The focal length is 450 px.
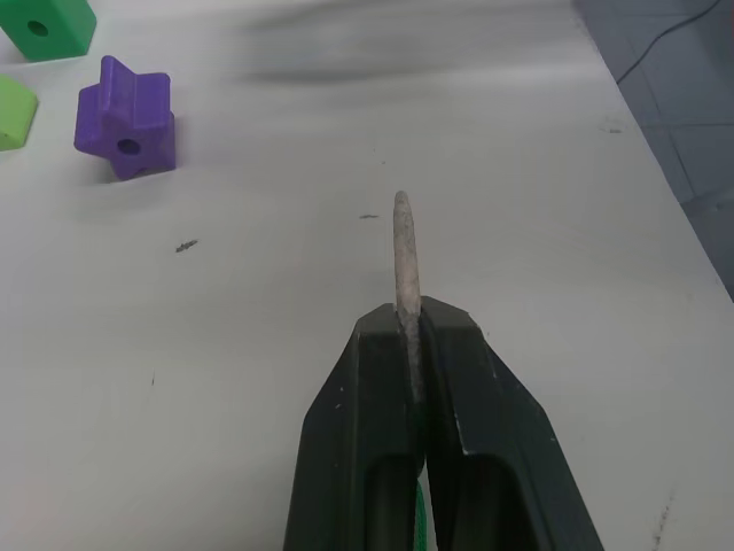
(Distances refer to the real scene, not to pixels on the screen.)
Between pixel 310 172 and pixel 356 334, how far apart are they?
0.100 meters

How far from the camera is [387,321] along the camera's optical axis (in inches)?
3.24

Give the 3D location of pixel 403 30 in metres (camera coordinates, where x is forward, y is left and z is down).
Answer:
(0.204, -0.016, -0.111)

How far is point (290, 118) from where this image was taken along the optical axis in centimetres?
18.1

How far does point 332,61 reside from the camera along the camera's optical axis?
0.197m

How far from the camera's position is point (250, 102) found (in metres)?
0.188

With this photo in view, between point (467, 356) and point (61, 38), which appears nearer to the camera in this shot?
point (467, 356)

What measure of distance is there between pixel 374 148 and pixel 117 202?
0.099 m

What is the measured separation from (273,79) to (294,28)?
0.123 ft

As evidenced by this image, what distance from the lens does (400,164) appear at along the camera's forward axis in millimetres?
163

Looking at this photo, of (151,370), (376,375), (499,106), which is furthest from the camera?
(499,106)

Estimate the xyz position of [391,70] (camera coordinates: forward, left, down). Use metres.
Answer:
(0.190, -0.010, -0.086)

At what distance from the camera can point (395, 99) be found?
0.181 meters

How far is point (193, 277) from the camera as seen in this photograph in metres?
0.148

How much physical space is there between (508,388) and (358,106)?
0.143 m

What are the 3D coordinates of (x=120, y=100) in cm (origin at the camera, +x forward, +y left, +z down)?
(15.4, 8.5, -6.0)

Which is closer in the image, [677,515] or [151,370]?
[677,515]

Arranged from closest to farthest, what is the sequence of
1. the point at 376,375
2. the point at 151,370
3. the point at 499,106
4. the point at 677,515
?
1. the point at 376,375
2. the point at 677,515
3. the point at 151,370
4. the point at 499,106

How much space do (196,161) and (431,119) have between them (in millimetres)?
92

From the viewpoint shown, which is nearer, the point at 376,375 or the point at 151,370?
the point at 376,375

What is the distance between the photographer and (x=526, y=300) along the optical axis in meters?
0.132

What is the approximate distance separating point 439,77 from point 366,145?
0.048 metres

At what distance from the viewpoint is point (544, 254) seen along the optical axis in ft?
0.462
